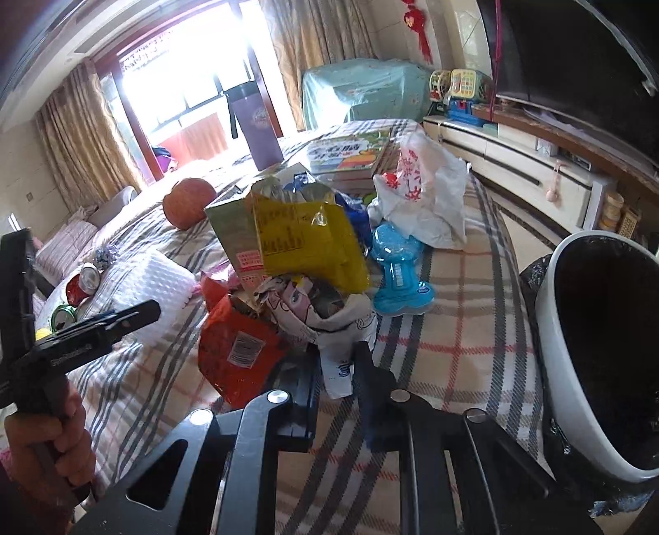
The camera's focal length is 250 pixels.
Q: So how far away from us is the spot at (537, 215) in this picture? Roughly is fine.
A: 0.86 m
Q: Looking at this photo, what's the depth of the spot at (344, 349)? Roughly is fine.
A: 0.12 m
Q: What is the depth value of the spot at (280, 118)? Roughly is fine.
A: 2.10 m
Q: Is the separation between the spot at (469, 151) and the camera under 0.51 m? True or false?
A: False
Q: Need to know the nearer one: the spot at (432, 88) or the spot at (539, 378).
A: The spot at (539, 378)
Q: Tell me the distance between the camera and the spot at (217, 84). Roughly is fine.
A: 2.54 m
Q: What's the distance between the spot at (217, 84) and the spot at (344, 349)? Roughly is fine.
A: 4.16 m
